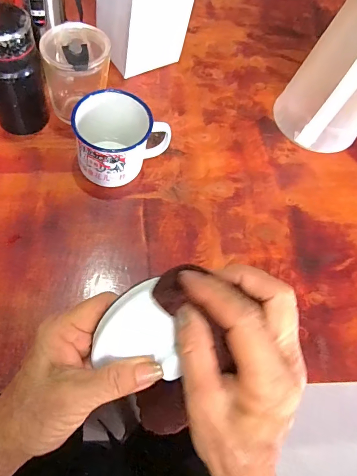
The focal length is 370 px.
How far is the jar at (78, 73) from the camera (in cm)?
50.0
